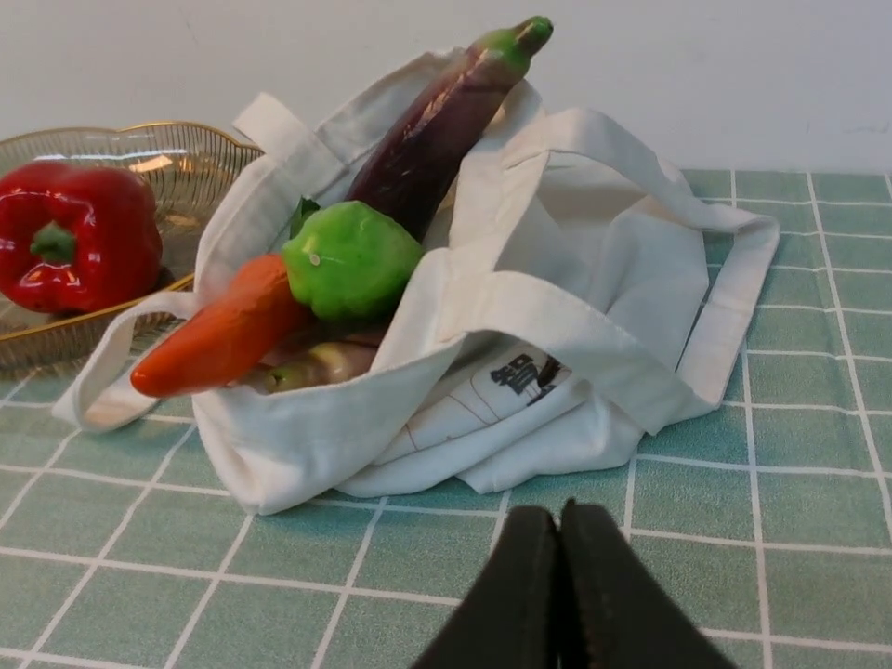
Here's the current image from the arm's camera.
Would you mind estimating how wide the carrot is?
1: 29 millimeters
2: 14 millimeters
1

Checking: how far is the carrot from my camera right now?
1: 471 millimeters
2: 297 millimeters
2

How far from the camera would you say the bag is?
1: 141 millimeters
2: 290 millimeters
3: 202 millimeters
2

